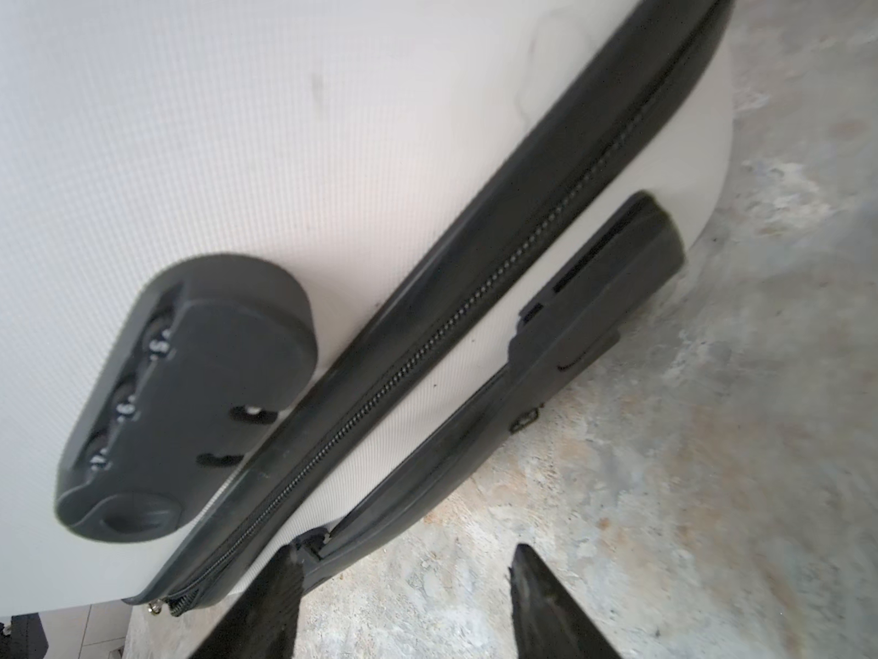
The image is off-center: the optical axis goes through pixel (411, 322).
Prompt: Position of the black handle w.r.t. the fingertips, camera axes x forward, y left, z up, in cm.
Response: (1.5, -4.5, 4.7)

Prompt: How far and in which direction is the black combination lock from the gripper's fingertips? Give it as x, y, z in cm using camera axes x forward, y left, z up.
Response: (-2.5, 3.7, 4.3)

